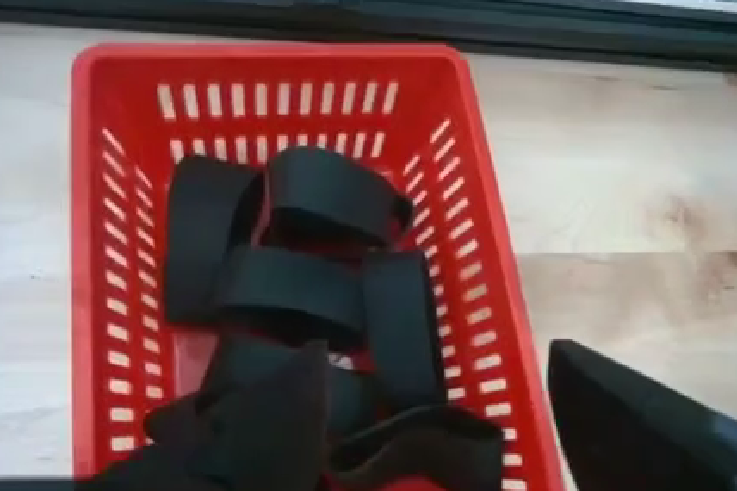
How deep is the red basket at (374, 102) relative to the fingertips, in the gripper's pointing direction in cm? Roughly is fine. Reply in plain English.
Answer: About 10 cm, forward only.
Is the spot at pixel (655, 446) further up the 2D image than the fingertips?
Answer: No.
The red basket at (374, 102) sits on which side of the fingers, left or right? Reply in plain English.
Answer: I'd say left.
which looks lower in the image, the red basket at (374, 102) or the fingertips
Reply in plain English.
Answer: In the image, the fingertips appear lower than the red basket at (374, 102).
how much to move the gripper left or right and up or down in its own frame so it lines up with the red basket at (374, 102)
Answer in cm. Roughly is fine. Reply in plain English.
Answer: It's 2 cm left and 4 cm up in the gripper's frame.
